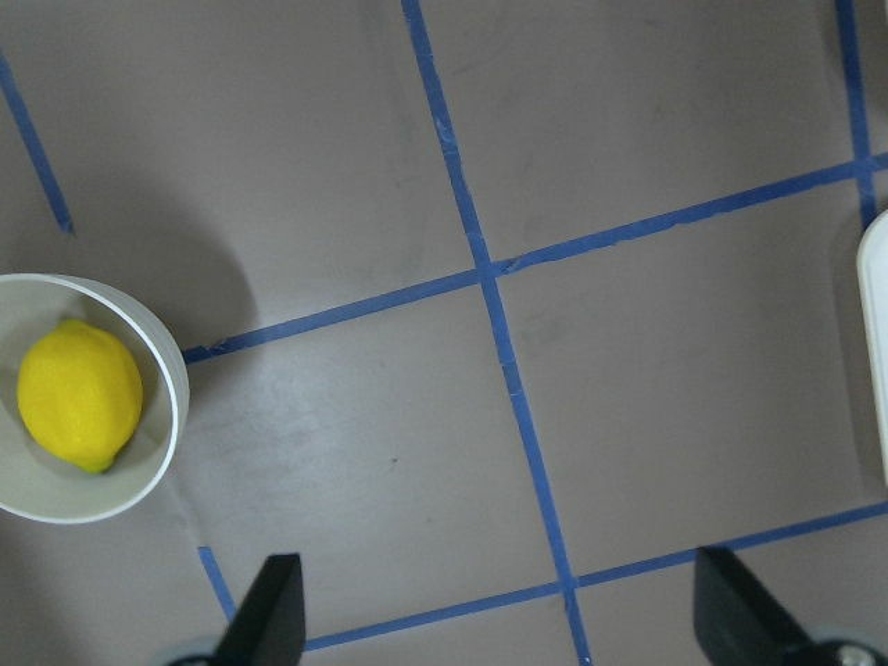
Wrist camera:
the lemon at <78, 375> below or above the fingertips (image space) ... above
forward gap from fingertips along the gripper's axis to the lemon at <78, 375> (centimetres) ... 21.4
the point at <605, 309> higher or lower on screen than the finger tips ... higher
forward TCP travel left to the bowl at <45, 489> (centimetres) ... 23.0
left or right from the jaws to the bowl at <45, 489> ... left
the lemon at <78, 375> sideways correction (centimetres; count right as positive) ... -22.6
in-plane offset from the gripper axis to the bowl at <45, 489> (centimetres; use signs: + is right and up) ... [-26.1, -6.5]
